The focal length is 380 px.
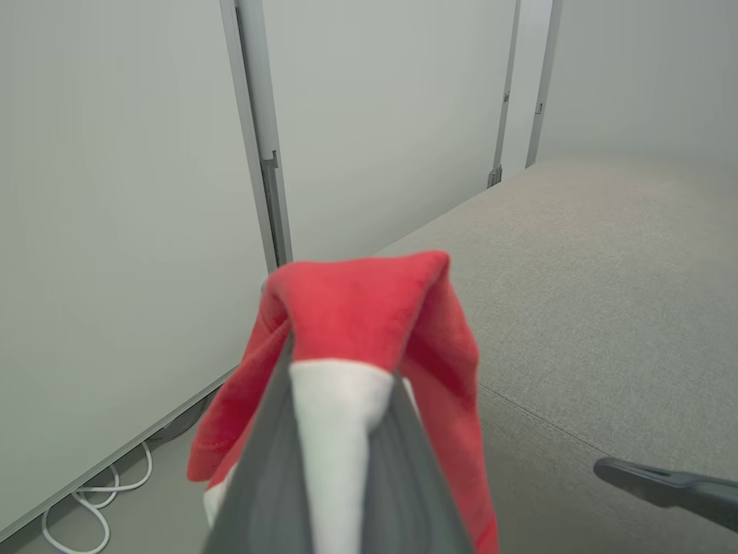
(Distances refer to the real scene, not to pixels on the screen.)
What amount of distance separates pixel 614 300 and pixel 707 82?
99.7 cm

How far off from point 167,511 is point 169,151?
605mm

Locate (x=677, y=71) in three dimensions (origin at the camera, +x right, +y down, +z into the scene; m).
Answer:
(0.874, -0.582, 1.053)

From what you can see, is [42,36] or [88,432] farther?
[88,432]

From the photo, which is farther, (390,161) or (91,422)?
(390,161)

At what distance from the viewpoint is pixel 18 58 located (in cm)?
37.9

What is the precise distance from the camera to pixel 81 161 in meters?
0.463

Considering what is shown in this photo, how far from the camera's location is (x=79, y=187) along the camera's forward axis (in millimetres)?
471

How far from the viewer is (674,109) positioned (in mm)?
1097

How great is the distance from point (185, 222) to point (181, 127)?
153 mm

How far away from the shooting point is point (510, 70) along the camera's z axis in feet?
4.516

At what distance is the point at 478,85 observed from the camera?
1240 mm

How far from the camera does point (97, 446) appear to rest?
60.2 cm

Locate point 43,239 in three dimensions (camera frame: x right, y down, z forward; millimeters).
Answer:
(-430, -49, 456)

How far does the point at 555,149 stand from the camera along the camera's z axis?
139.0cm

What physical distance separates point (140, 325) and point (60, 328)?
115 millimetres

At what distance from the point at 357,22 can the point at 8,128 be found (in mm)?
642

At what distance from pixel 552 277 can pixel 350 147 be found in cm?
53.7

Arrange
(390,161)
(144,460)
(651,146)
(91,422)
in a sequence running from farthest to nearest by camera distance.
1. (651,146)
2. (390,161)
3. (144,460)
4. (91,422)

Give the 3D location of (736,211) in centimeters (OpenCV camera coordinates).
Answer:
(74.5, -13.3, 77.0)

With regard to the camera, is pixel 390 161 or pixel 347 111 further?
pixel 390 161

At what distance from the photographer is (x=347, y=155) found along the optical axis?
0.862 metres

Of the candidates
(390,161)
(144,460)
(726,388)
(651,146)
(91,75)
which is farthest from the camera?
(651,146)
